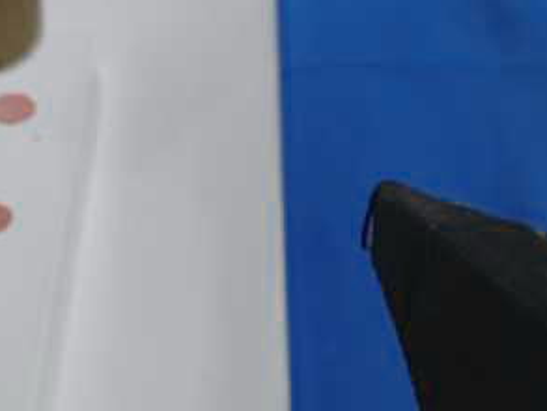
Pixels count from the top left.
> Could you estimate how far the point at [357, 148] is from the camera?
about 51.2 centimeters
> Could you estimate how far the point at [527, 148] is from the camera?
about 51.7 centimeters
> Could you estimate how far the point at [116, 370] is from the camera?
about 42.7 centimeters
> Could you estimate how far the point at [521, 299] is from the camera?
about 11.4 centimeters
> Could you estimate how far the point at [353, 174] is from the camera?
about 50.1 centimeters
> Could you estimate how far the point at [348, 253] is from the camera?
about 47.2 centimeters
